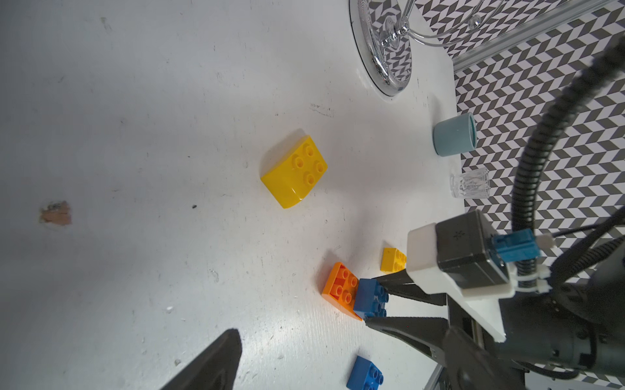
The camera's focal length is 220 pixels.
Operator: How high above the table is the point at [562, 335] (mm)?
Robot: 170 mm
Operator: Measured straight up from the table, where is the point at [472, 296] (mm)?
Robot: 132 mm
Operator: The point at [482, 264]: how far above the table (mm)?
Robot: 141 mm
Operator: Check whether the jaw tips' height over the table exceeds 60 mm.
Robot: Yes
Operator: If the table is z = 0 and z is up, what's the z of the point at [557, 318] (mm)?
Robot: 169 mm
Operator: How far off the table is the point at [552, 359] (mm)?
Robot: 165 mm
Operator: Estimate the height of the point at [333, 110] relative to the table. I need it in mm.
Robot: 0 mm
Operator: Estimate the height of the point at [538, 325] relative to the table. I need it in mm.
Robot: 158 mm
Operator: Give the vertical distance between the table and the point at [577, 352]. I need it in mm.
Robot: 177 mm
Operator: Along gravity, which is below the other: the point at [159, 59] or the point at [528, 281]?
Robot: The point at [159, 59]
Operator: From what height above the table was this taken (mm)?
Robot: 164 mm
